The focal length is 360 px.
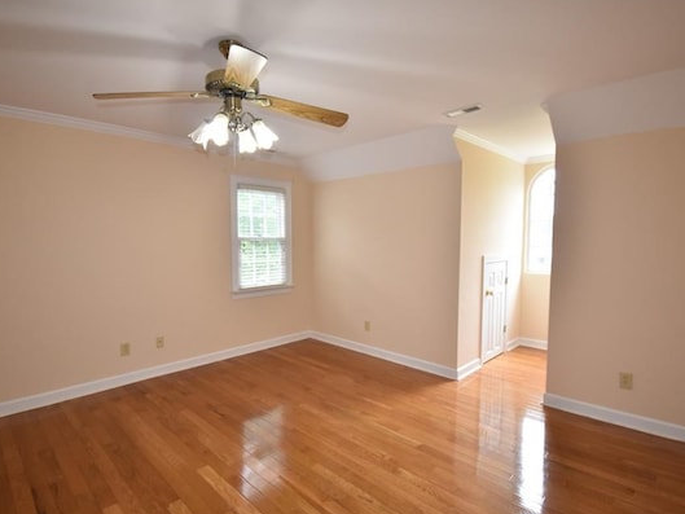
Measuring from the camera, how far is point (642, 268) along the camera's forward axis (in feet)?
8.70

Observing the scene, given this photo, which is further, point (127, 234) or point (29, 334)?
point (127, 234)

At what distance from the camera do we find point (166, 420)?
8.63 feet

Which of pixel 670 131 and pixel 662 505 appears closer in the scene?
pixel 662 505

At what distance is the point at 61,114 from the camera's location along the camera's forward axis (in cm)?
278

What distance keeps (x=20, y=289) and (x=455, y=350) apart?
12.4ft

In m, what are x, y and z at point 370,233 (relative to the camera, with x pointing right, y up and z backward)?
(0.31, 0.27, -4.23)

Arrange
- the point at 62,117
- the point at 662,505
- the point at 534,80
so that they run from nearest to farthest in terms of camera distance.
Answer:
the point at 662,505, the point at 534,80, the point at 62,117

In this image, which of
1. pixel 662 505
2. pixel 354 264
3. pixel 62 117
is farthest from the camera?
pixel 354 264

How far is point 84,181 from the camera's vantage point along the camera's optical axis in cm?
298

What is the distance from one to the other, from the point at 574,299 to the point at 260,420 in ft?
8.52

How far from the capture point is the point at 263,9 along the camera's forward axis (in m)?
1.59

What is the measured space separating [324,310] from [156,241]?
2.26 m

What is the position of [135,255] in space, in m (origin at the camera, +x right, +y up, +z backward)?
(-1.95, 0.01, -3.28)

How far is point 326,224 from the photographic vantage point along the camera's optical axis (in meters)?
4.70

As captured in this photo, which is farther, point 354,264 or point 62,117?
point 354,264

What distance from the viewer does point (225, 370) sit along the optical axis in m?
3.62

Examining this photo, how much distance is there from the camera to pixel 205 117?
2.94 m

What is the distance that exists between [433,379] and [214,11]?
3.32 meters

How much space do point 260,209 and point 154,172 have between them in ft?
4.10

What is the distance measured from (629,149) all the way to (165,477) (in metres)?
3.71

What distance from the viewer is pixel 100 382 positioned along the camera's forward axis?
122 inches

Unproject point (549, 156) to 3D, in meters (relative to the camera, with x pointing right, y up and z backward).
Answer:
(2.41, 1.18, -4.42)
